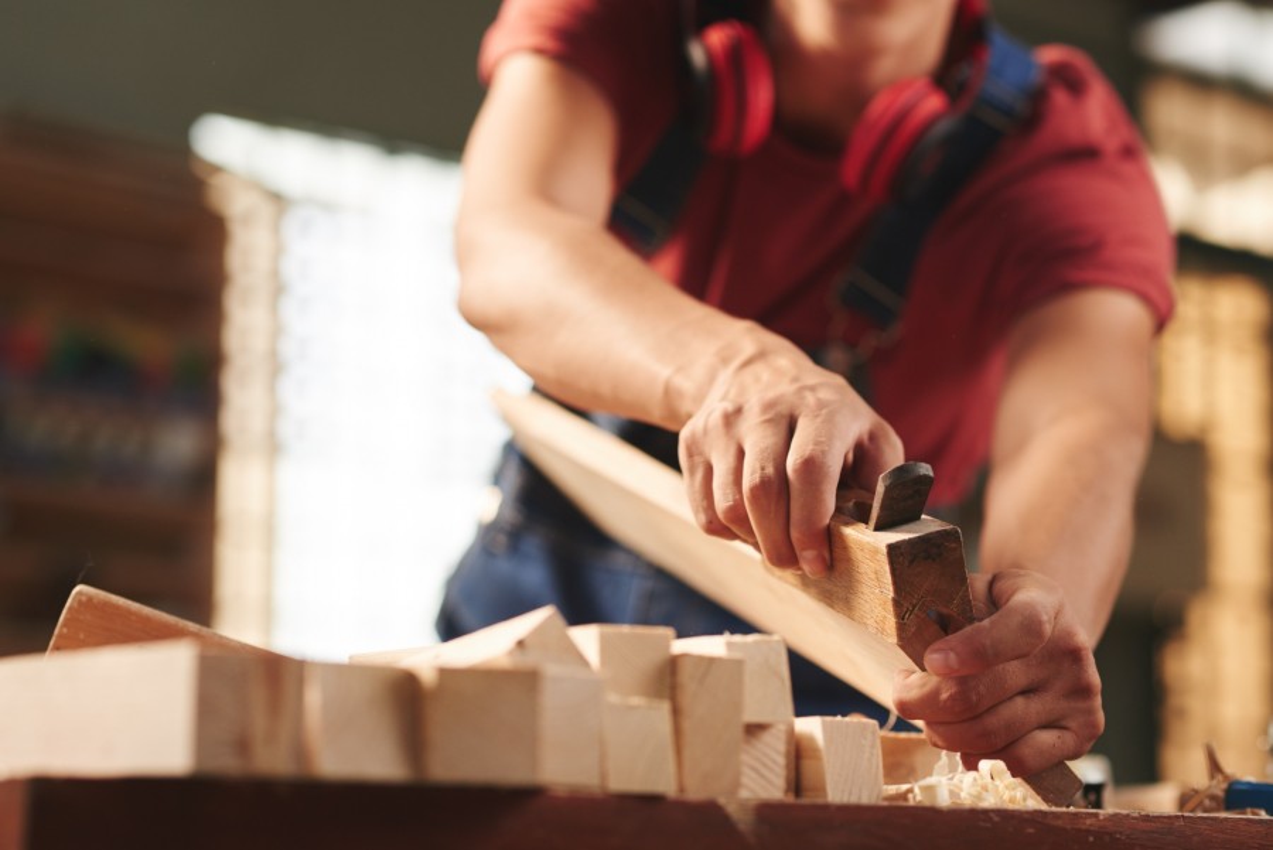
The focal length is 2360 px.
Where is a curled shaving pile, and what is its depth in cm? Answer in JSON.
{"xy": [968, 787], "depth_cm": 141.9}
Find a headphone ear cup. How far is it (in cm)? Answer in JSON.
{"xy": [736, 89], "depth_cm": 186.5}
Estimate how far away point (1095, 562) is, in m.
1.612
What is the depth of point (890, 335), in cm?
190.2
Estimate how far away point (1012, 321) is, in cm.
186.8
